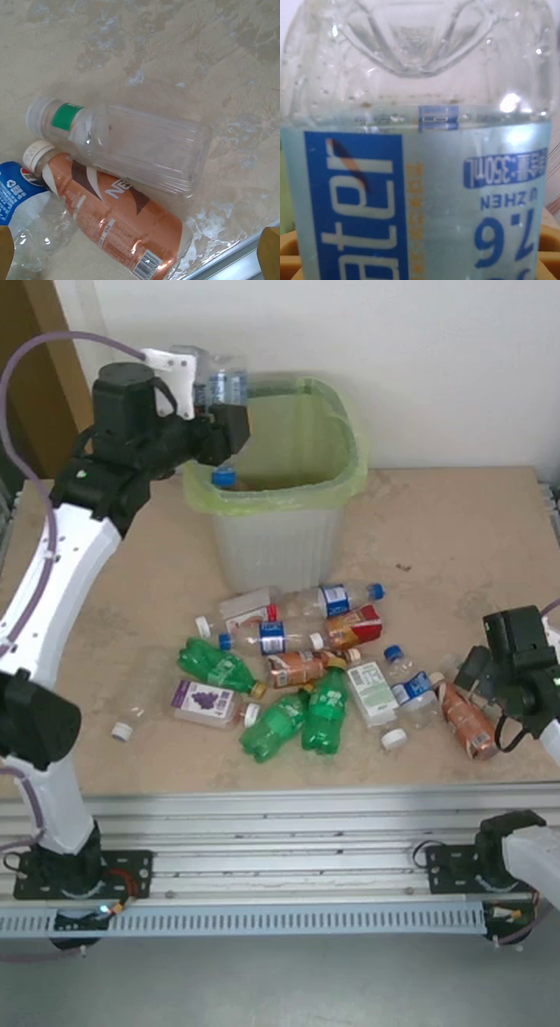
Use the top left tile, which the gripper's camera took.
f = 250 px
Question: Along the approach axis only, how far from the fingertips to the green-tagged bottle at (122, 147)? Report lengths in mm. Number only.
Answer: 102

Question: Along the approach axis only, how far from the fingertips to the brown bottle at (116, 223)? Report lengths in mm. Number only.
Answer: 74

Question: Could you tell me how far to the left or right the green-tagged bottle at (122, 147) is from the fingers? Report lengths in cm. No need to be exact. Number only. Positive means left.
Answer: 1

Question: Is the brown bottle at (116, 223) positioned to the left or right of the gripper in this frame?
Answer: left

